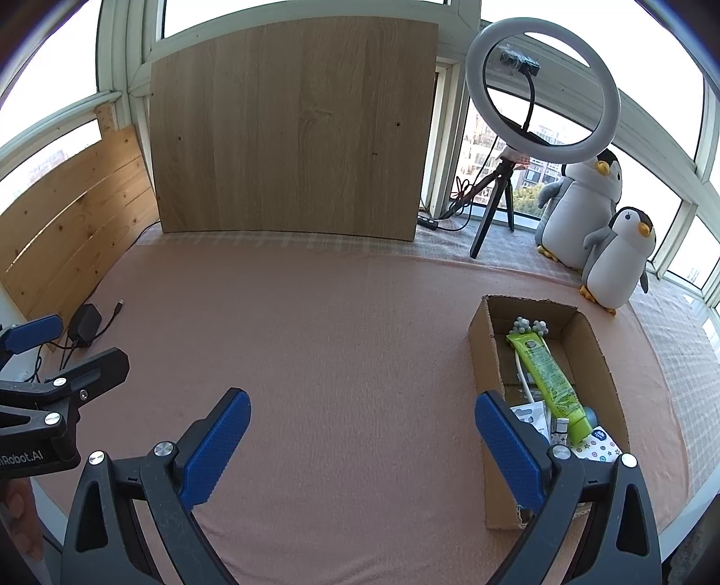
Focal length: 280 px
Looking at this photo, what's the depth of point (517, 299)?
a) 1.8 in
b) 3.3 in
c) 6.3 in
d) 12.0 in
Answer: d
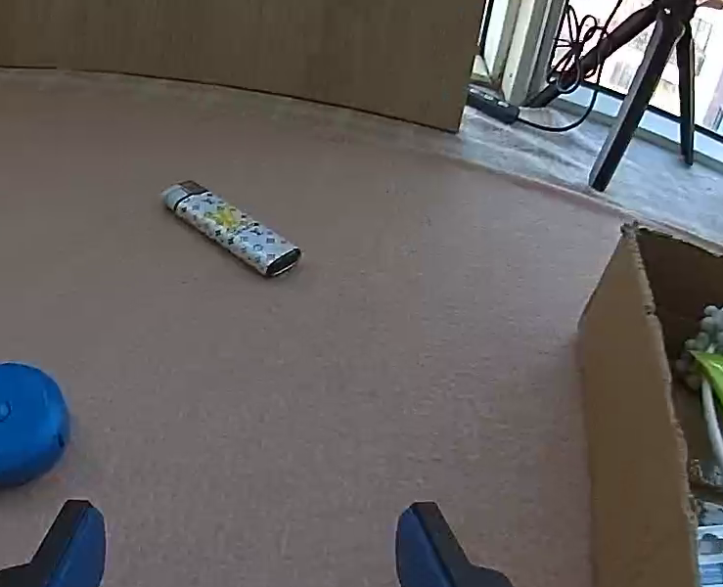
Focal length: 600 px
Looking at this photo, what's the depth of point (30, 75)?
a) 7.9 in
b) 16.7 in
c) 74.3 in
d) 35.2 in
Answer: b
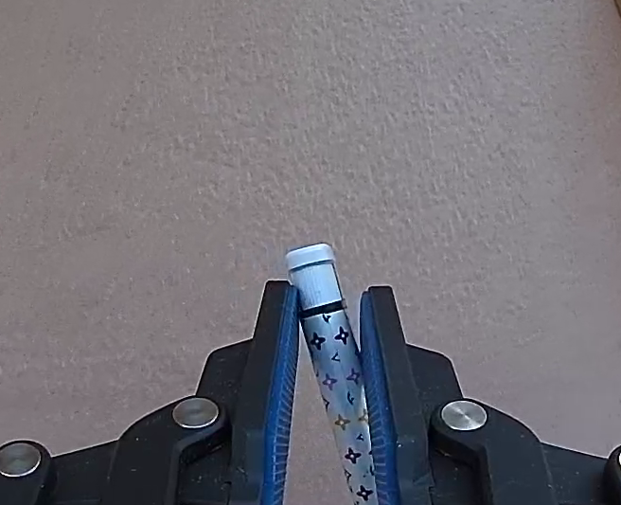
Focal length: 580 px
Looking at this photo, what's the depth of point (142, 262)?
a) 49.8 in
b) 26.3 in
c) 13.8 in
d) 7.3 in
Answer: d
